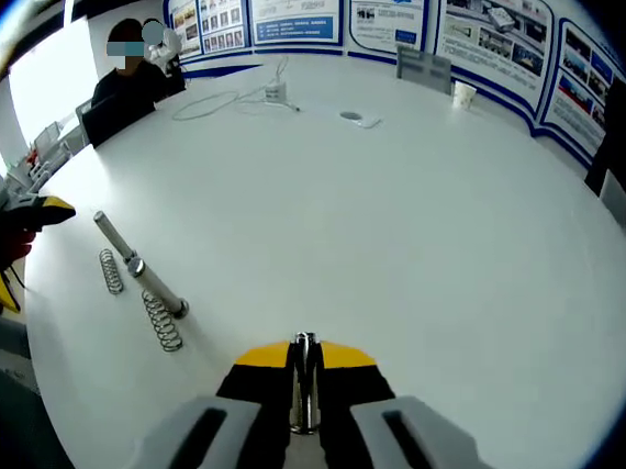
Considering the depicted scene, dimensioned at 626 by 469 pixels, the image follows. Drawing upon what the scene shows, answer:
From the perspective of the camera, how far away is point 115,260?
16.7 centimetres

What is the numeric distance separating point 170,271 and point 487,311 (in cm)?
26.1

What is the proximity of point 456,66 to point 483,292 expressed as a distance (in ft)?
6.509

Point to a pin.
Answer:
(302, 397)

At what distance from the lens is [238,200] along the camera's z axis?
219 millimetres

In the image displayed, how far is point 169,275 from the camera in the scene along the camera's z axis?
0.161m

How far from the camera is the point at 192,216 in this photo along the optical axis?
0.672 feet

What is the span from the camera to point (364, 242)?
7.32 inches

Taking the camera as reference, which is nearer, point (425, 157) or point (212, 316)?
point (212, 316)

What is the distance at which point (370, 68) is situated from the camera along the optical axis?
164.3cm

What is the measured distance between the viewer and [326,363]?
8.1cm

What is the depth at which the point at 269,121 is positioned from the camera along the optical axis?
1.161ft

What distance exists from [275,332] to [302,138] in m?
0.258

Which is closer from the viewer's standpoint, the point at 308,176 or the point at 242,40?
the point at 308,176

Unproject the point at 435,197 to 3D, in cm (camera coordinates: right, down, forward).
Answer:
(13.5, -4.1, 22.7)

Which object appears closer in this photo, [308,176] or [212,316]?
[212,316]

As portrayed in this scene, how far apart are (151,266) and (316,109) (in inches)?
14.97

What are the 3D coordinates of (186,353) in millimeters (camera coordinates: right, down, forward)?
(-84, 80, 123)
